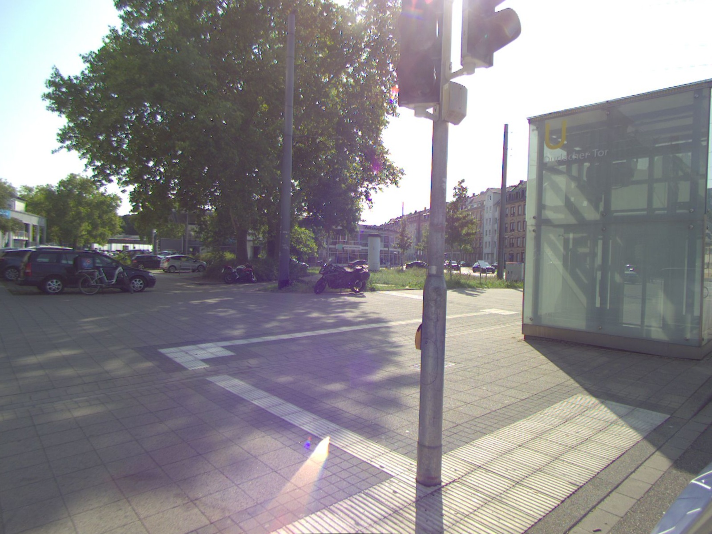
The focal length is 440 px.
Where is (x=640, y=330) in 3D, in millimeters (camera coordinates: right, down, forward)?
(4704, 1016, 7394)

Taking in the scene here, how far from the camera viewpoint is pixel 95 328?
801 cm

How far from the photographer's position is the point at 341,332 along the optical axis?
8.68 m

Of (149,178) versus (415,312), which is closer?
(415,312)

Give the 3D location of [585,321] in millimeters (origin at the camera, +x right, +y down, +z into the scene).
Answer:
(4389, 1010, 8519)

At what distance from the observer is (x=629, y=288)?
24.6 feet

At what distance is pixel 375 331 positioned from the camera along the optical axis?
8965 millimetres

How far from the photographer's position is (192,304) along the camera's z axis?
11.6 m

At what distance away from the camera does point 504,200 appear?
95.3ft

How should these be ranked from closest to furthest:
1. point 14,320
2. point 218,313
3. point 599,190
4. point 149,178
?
point 599,190
point 14,320
point 218,313
point 149,178

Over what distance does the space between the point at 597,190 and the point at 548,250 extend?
131 cm

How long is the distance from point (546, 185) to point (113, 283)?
1364cm

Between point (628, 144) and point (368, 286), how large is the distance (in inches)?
445

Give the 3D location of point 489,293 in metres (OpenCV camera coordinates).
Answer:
(5.54, 1.05, 18.47)

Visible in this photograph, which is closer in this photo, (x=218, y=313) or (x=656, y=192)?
(x=656, y=192)

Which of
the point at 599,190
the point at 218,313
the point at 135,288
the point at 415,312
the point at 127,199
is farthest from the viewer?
the point at 127,199

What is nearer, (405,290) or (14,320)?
(14,320)

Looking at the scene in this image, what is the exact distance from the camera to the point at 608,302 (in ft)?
25.4

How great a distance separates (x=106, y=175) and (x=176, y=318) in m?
21.6

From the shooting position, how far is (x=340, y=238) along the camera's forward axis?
250 feet

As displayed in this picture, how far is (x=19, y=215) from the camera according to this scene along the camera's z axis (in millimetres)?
70093

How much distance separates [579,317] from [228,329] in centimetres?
649

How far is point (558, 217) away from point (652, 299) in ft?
6.66
